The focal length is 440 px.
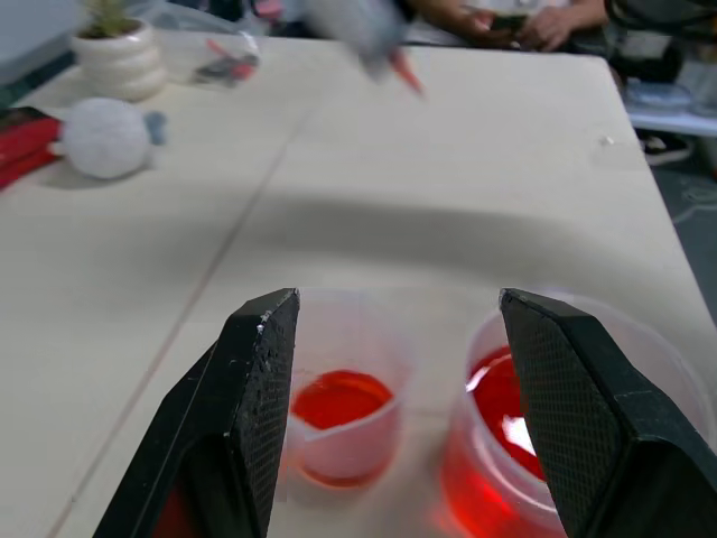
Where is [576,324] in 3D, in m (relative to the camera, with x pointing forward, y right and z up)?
(0.075, 0.037, -0.009)

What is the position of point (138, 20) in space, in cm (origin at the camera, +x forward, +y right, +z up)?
(55.5, -27.5, 31.9)

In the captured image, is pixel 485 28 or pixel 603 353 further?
pixel 485 28

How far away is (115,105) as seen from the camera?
428mm

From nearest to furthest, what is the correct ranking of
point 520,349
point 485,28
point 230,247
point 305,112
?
point 520,349
point 230,247
point 305,112
point 485,28

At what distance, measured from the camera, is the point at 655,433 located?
2.25 inches

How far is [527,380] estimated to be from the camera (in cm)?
9.0

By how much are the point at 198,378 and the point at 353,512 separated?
20.4 centimetres

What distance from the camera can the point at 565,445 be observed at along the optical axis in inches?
2.85

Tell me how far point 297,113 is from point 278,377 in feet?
1.665

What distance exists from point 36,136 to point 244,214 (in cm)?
26.1

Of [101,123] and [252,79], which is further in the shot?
[252,79]

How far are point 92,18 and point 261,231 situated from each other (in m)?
0.379

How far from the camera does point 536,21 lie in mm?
913

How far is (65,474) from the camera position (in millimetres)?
250

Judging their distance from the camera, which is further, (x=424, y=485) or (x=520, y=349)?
(x=424, y=485)

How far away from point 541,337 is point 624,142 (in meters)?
0.526

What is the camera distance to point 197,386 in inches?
2.56

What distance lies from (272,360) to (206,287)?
28.8cm

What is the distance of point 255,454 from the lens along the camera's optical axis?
0.218 feet

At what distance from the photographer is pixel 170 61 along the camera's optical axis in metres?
0.595

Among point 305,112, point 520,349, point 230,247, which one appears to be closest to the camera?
point 520,349

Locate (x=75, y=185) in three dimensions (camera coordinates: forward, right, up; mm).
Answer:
(441, -281, 87)
